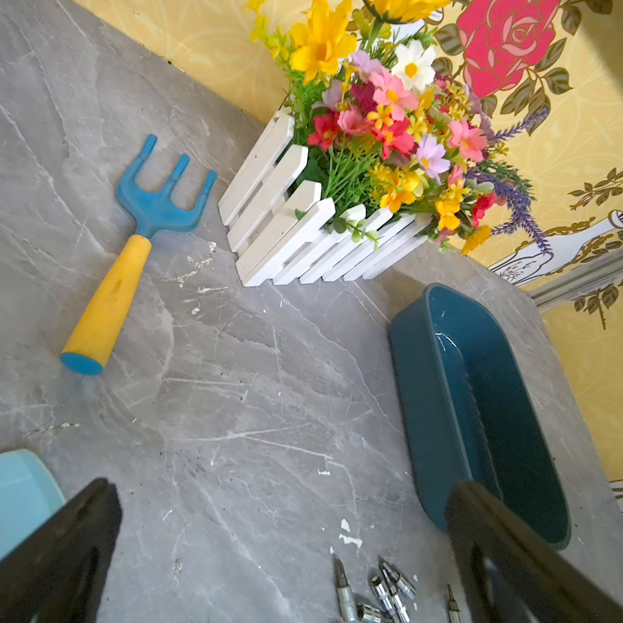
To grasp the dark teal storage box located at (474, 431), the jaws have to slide right.
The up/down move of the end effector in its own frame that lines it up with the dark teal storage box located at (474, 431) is 23.5 centimetres down.
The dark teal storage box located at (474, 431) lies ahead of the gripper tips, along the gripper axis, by 24.9 centimetres.
